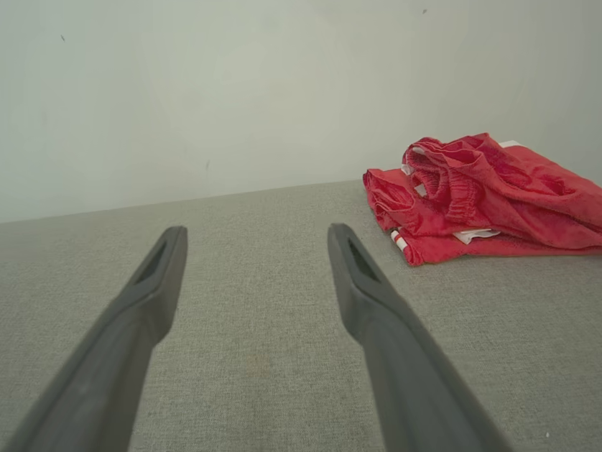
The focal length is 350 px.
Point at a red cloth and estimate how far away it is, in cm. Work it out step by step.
Pixel: (497, 189)
Opposite edges: (501, 147), (506, 254)
Size in the image = sqrt((506 - 501)^2 + (254 - 147)^2) = 107 px
Actual size ≈ 9.0 cm
Distance from the camera = focal length * actual size / size in the image = 350 * 9.0 / 107 = 29.4 cm
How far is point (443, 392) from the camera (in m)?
0.06
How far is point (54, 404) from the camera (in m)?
0.06
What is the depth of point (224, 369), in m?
0.23
